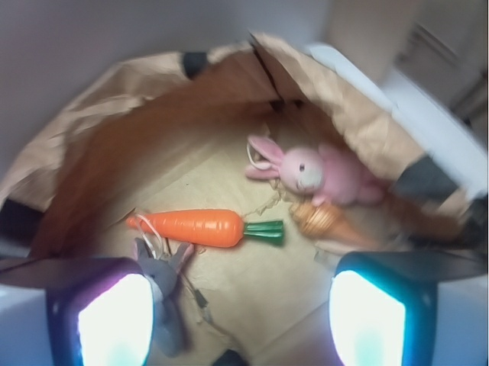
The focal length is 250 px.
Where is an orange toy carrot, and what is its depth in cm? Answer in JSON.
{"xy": [215, 228], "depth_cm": 19.3}
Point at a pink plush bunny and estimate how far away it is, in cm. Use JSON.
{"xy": [331, 174], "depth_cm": 18.2}
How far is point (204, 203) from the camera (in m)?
0.219
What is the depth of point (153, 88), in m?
0.153
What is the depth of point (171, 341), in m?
0.174
